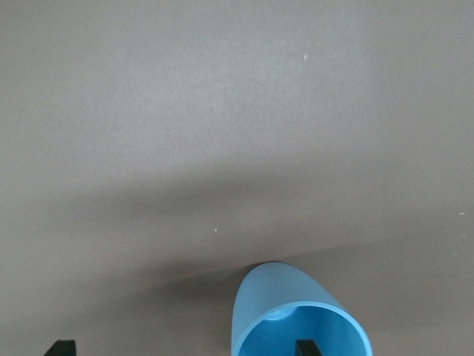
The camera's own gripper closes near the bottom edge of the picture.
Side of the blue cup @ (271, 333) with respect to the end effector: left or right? Right, as far as I can tell.
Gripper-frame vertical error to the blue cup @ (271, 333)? It's 4.8 cm down in the gripper's frame.
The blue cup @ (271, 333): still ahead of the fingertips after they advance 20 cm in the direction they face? no
